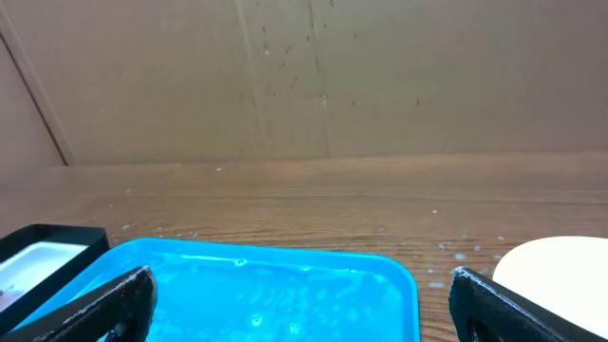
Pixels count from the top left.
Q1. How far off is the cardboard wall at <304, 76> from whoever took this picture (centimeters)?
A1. 60.0

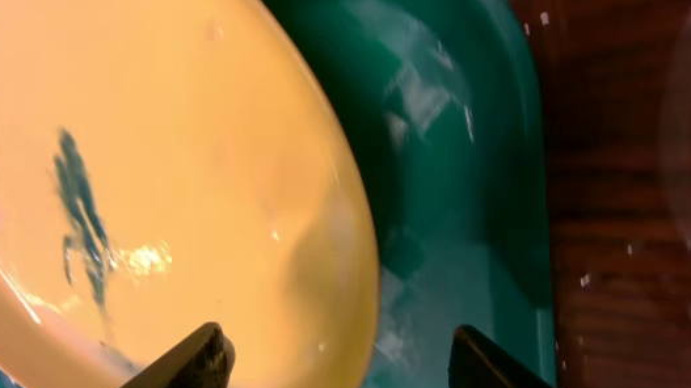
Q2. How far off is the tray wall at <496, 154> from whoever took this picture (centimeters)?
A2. 10.6

